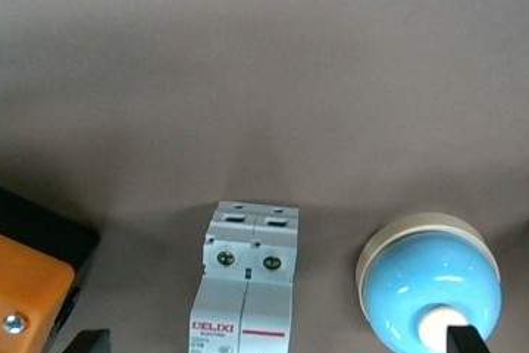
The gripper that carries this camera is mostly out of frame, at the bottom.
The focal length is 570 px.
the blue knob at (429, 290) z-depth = 22.7 cm
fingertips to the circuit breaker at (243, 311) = 4.2 cm
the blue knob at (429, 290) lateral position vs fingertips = right by 5.7 cm
